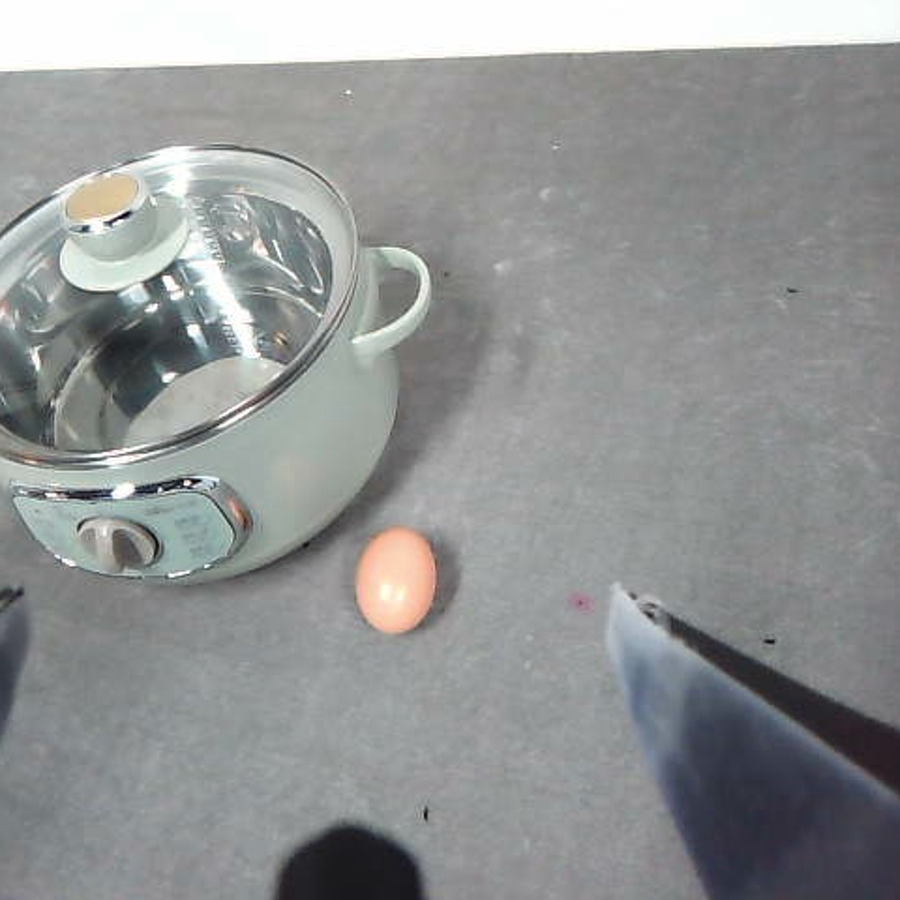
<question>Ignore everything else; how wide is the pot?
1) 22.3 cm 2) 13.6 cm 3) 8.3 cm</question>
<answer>1</answer>
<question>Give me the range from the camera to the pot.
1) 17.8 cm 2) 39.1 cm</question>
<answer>2</answer>
